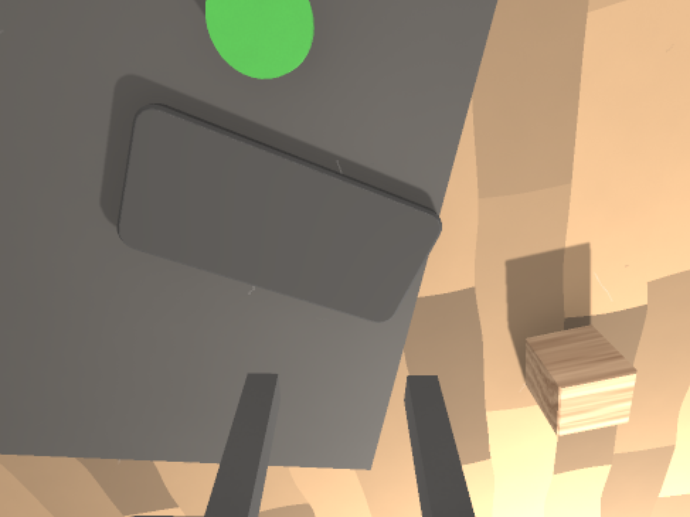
[request] Find the real distance, not the image one, between the cube located at <578, 380> and the spot at <441, 75>. No need to be exact.
[reply] Roughly 180 millimeters
[request] Estimate the distance from the camera to the cube located at <578, 380>. No need to be exact.
[reply] Roughly 215 millimeters
[request] Depth check: which is nearer the camera, the phone located at <269, 217> or the spot at <369, 7>?
[reply] The spot at <369, 7>
[request] Which would the camera see as farther away: the cap located at <259, 27> or the spot at <468, 126>?
[reply] The spot at <468, 126>
[request] What's the z-distance of the spot at <30, 201> from the camera? No need to be exact.
[reply] Roughly 196 millimeters
